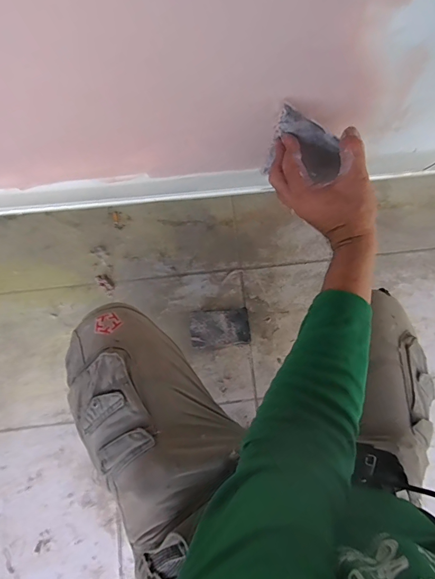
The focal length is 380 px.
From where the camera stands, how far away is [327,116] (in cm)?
40.7

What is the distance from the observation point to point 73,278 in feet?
3.00

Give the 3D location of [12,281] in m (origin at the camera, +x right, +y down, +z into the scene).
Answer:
(-0.478, -0.020, 0.924)

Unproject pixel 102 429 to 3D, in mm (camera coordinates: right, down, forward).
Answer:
(-148, 182, 513)

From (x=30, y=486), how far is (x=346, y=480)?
0.72 meters

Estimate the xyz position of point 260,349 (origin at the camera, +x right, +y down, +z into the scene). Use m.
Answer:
(0.099, 0.134, 0.859)

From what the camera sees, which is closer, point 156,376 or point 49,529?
point 156,376

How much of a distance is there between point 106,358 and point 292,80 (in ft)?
1.38

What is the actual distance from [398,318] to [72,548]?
0.77 m

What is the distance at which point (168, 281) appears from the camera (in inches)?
36.29

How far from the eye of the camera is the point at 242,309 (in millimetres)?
880

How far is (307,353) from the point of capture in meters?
0.37

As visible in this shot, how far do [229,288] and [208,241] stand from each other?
12.6 cm

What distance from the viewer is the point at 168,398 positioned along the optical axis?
0.54 m

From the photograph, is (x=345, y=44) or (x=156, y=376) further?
(x=156, y=376)

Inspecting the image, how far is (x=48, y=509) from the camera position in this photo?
81.2cm

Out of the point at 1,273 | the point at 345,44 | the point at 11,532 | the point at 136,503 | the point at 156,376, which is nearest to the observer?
the point at 345,44

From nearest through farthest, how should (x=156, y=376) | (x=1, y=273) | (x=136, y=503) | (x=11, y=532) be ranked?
(x=136, y=503) → (x=156, y=376) → (x=11, y=532) → (x=1, y=273)

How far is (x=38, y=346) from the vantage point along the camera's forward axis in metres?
0.88

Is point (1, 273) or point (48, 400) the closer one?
point (48, 400)

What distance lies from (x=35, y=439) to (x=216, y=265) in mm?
541

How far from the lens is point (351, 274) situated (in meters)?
0.40

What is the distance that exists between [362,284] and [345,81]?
207 mm
